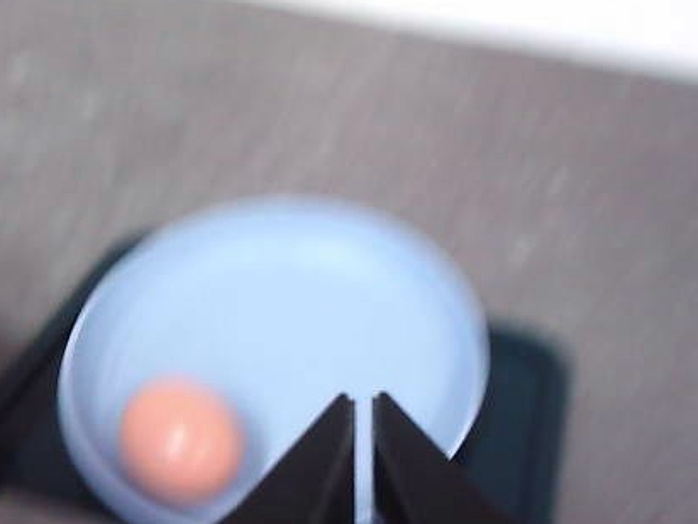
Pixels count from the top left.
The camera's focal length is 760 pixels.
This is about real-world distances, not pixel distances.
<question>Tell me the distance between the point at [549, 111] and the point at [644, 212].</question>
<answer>around 13.1 cm</answer>
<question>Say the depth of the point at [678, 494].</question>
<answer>around 35.7 cm</answer>
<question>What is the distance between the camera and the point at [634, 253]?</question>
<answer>around 48.1 cm</answer>
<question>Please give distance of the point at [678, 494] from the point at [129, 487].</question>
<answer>around 24.6 cm</answer>
